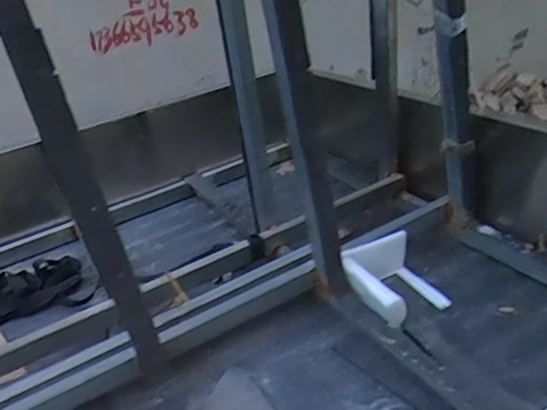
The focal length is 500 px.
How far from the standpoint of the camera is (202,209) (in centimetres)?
170.7

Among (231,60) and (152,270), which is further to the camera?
(152,270)

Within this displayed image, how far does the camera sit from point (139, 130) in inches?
81.36

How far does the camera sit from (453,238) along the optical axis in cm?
133.3

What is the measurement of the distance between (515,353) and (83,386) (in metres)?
0.854

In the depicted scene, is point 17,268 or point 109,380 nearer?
point 109,380

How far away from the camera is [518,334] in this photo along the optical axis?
1058 mm

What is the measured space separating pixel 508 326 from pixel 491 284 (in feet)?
0.372

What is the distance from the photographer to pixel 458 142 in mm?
1187

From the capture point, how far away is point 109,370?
97.2 centimetres

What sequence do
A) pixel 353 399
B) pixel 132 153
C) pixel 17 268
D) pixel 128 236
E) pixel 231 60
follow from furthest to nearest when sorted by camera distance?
pixel 132 153, pixel 128 236, pixel 17 268, pixel 231 60, pixel 353 399

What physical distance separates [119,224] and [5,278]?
38.0 cm

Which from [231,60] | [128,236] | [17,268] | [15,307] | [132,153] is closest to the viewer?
[231,60]

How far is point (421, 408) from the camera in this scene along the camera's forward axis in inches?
36.61

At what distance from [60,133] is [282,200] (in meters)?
0.628

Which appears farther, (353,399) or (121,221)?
(121,221)

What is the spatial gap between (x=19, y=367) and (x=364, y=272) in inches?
31.61

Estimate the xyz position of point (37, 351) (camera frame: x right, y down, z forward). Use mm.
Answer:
(-548, 340, 1171)

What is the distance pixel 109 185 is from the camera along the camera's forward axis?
213.7 centimetres

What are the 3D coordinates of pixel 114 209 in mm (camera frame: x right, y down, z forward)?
(-533, 16, 1688)

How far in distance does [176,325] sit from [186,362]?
3.15 inches

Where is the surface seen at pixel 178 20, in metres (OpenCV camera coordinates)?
(-0.432, -0.842, 2.293)

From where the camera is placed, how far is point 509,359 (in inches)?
39.25
